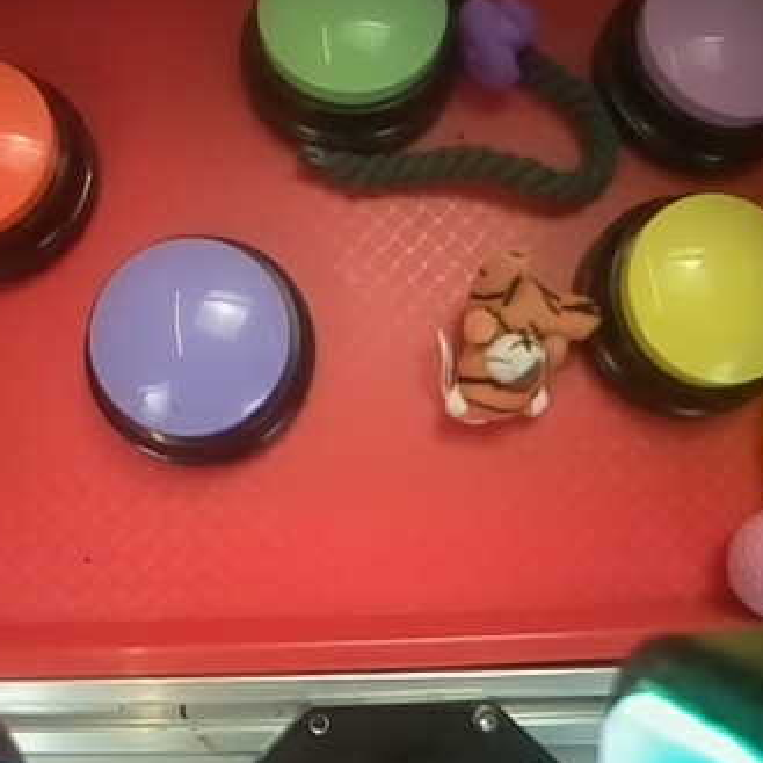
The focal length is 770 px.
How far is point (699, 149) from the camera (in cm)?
29.1
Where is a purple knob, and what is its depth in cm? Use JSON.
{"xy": [499, 35], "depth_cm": 28.3}
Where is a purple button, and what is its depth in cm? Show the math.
Location: (198, 337)
Edge pixels: (86, 350), (311, 350)
Apparent size = 311 − 86 = 225 px
Actual size ≈ 7.9 cm
Distance = focal length × actual size ÷ apparent size = 770 × 7.9 ÷ 225 = 27.0 cm
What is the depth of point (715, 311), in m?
0.262
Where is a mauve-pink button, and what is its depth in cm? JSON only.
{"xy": [724, 40], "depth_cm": 27.7}
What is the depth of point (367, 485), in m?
0.288
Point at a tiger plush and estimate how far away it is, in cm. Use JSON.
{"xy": [509, 342], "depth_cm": 26.2}
